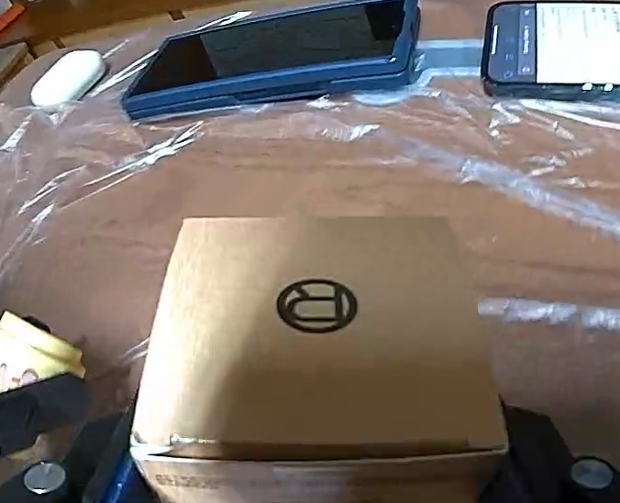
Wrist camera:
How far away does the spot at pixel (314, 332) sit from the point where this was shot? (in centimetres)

9.5 centimetres

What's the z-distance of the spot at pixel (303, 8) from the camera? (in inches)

11.5 inches

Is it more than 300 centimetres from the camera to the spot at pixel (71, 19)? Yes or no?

no

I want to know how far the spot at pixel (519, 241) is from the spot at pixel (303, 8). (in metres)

0.188 metres

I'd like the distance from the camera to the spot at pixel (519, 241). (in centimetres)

18.2 centimetres

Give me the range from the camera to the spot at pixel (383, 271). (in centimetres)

10.4 centimetres

